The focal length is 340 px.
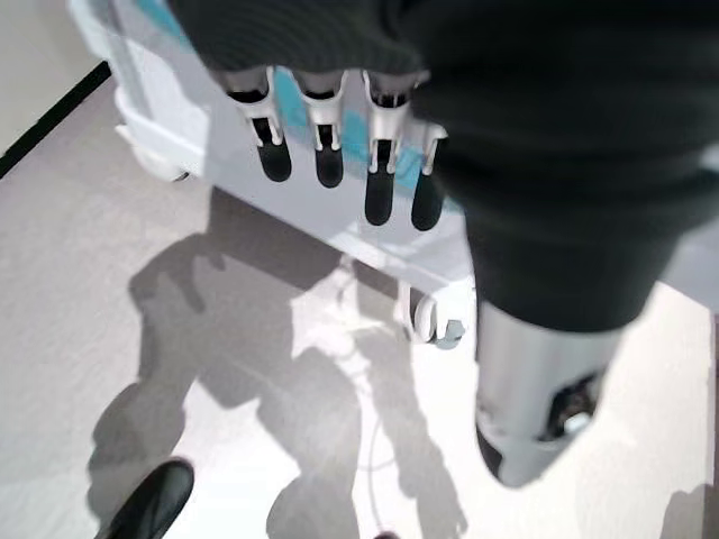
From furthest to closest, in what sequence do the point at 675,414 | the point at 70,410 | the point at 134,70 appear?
the point at 675,414
the point at 70,410
the point at 134,70

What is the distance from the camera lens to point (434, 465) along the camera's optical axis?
58.6 centimetres

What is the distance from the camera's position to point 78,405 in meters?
0.484

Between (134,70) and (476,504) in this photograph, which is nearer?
(134,70)

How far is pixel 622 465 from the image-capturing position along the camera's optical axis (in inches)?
26.83

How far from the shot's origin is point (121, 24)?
0.291 meters

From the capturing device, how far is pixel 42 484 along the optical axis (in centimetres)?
44.7

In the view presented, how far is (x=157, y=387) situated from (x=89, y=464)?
12.1cm

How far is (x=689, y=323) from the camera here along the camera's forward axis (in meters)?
0.823

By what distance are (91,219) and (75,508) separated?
0.422 meters

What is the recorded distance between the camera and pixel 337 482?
540mm

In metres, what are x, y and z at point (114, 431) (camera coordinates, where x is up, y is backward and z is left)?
(-0.188, -0.486, 0.337)

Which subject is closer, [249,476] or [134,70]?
[134,70]

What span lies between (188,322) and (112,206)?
238mm

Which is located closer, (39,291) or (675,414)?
(39,291)

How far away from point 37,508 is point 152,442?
0.465 feet

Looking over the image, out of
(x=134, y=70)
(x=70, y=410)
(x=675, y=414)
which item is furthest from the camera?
(x=675, y=414)

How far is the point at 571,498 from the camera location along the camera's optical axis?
2.081ft

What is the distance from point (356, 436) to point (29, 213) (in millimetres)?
630

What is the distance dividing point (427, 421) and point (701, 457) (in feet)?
2.117

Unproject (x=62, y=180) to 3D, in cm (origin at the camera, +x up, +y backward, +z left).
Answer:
(19.4, -56.9, 48.1)

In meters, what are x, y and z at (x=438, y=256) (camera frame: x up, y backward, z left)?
(0.047, -0.388, -0.095)

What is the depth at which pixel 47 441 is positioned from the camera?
1.517 feet
